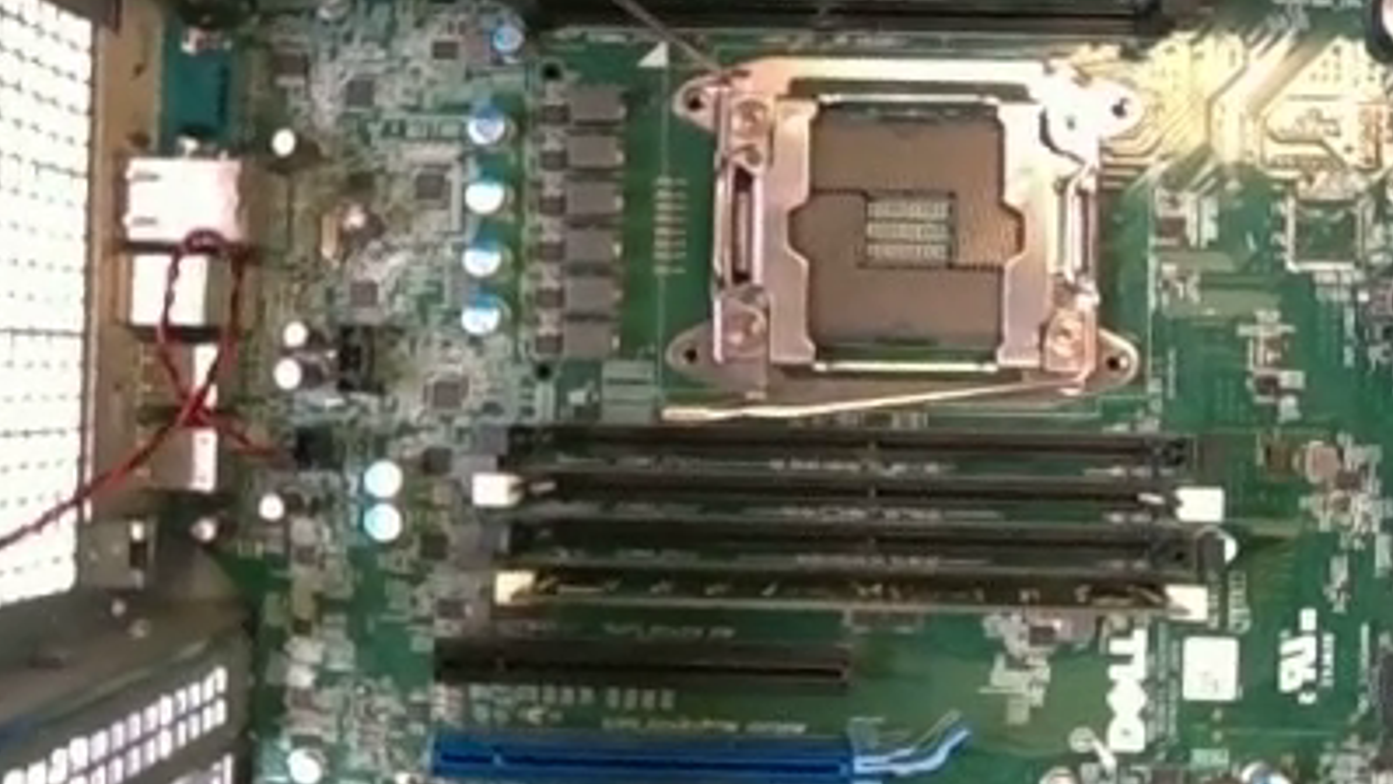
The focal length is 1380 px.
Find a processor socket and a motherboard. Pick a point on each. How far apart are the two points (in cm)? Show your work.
Processor socket: at (904, 201), depth ~ 30.4 cm
Motherboard: at (852, 281), depth ~ 30.3 cm
Difference in the image plane ~ 2.1 cm
Depth difference = 30.4 - 30.3 = 0.1 cm
Distance = sqrt(difference in the image plane**2 + depth difference**2) = sqrt(2.1**2 + 0.1**2) = 2.1 cm
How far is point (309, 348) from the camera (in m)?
0.304
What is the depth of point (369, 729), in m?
0.305
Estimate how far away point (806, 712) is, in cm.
30.2
